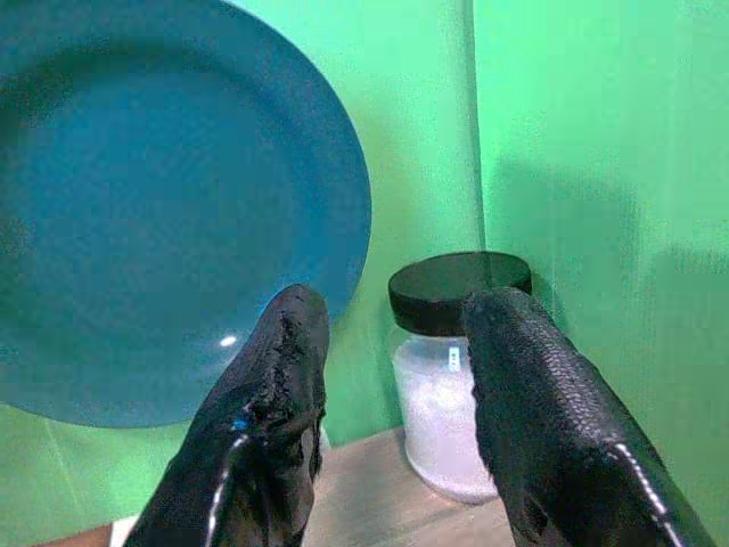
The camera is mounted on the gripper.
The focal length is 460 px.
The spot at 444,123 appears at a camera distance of 377 millimeters.
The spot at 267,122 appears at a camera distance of 283 millimeters.
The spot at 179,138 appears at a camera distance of 272 millimeters.
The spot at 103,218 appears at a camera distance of 271 millimeters.
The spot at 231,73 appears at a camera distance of 262 millimeters.
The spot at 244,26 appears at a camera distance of 247 millimeters.
